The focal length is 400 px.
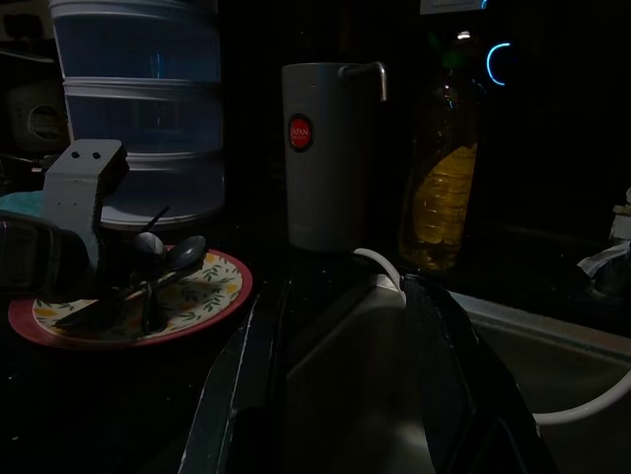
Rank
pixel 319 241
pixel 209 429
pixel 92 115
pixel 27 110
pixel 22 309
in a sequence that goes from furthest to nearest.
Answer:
1. pixel 27 110
2. pixel 92 115
3. pixel 319 241
4. pixel 22 309
5. pixel 209 429

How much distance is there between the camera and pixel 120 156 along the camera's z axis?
331 millimetres

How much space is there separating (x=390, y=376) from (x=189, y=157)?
431 mm

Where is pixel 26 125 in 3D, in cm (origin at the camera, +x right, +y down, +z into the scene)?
(-64.0, -21.7, 88.7)

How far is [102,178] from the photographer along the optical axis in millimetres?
310

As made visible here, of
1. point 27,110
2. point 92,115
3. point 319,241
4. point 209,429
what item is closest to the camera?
point 209,429

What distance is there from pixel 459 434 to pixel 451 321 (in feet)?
0.076

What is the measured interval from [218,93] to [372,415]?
1.710 feet

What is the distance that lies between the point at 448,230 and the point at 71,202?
0.399 metres

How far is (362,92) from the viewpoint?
468 mm

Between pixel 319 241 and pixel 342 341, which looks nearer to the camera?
pixel 342 341

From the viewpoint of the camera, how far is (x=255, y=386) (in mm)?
68

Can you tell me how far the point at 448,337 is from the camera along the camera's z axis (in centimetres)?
7.8

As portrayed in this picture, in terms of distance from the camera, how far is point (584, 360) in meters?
0.397

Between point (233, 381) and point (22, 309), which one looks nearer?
point (233, 381)

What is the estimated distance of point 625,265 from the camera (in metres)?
0.403

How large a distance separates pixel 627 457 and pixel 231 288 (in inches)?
16.46

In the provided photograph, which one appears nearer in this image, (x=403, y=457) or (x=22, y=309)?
(x=22, y=309)

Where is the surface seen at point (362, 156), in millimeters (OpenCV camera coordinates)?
(60, -85, 496)

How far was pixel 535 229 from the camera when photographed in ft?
1.668

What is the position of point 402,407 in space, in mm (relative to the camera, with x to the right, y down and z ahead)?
(110, 227, 491)

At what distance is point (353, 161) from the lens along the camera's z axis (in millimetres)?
491

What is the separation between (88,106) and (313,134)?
0.377 metres
